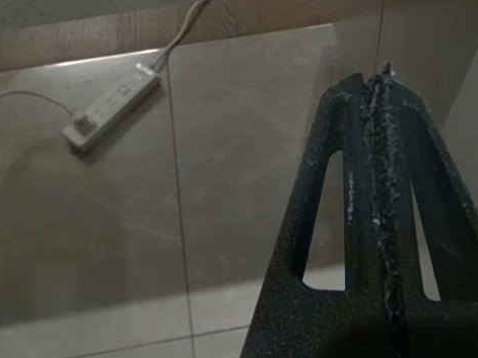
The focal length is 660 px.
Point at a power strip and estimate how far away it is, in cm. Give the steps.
Pixel: (97, 118)
Opposite edges: (70, 144), (149, 68)
Apparent span = sqrt((149 - 70)^2 + (144 - 68)^2) = 110 px
Actual span ≈ 21.0 cm
Distance from the camera = focal length * actual span / apparent span = 660 * 21.0 / 110 = 126.0 cm
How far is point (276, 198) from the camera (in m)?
1.175
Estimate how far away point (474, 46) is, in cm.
51.2
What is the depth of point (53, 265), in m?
1.118
